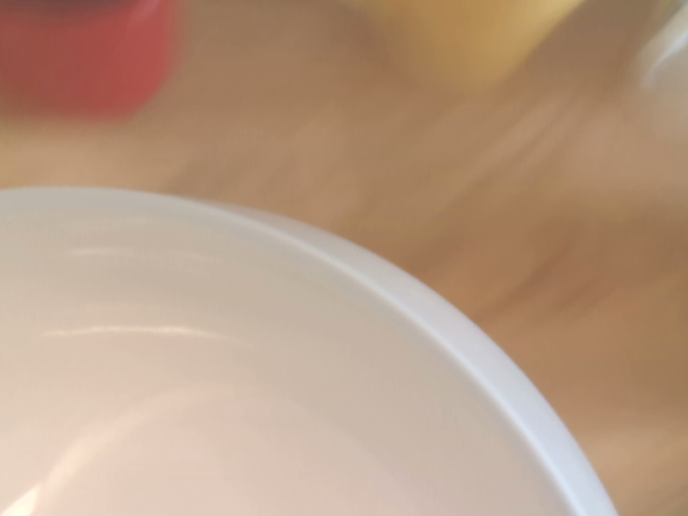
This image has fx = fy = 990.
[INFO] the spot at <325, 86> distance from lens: 42.0 centimeters
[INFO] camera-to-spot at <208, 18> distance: 42.0 centimeters
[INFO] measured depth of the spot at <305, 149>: 40.3 centimeters
